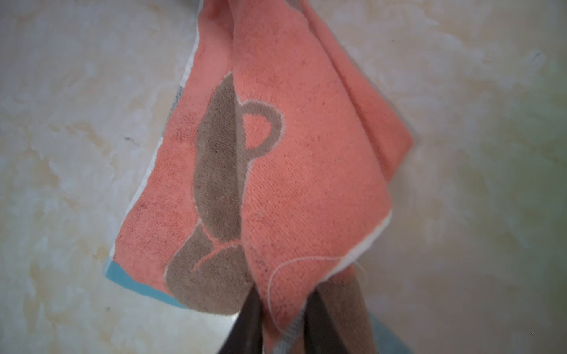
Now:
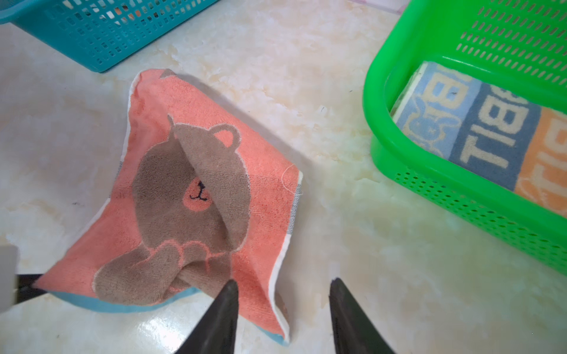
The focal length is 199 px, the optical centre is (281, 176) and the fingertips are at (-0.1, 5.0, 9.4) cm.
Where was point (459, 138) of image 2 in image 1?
out of view
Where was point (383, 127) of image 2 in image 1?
out of view
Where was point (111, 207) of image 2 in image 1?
[163, 151]
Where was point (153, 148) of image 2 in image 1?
[229, 77]
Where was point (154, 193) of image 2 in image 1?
[229, 149]
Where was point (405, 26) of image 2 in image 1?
out of view
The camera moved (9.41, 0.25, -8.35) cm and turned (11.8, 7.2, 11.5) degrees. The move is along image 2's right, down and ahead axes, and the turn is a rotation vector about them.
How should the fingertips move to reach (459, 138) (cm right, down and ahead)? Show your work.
Match in image 1: out of view, so can't triangulate
Depth ≈ 21.5 cm
Right of the camera ≈ 19.2 cm
Down from the camera ≈ -3.9 cm
From the fingertips = (right, down, depth) - fingertips = (19.2, -3.9, 21.5) - (-0.1, 5.0, 9.4) = (19.3, -8.9, 12.1) cm
Between the fingers? no
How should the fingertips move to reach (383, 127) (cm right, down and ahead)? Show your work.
Match in image 1: out of view, so can't triangulate
Depth ≈ 14.4 cm
Right of the camera ≈ 7.4 cm
Down from the camera ≈ -3.3 cm
From the fingertips = (right, down, depth) - fingertips = (7.4, -3.3, 14.4) - (-0.1, 5.0, 9.4) = (7.5, -8.3, 5.0) cm
Between the fingers? no
